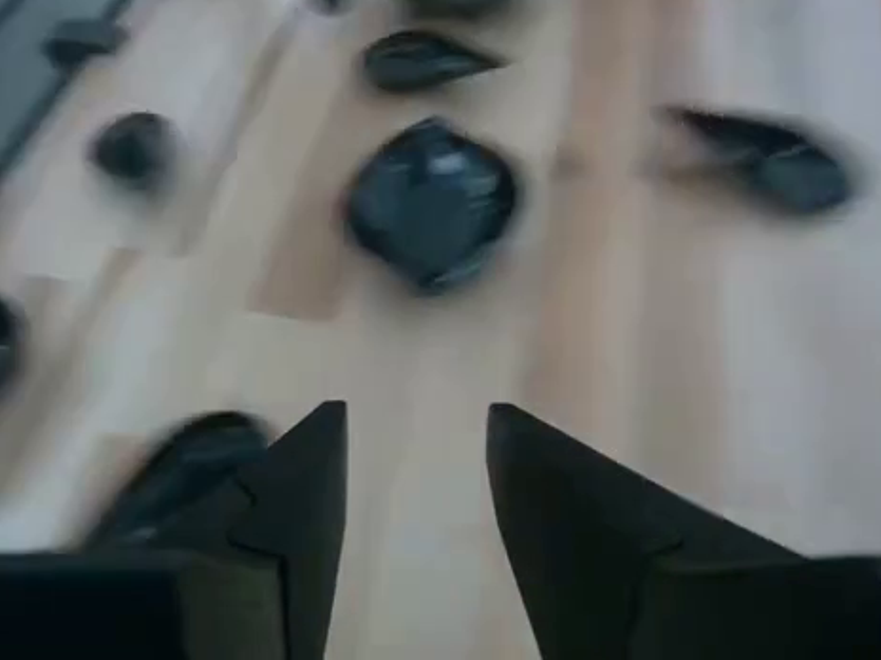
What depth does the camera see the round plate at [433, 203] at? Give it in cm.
Roughly 30.6 cm
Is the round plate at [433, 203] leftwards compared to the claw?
No
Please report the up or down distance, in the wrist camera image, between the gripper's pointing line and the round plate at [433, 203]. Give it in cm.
Up by 0.3 cm
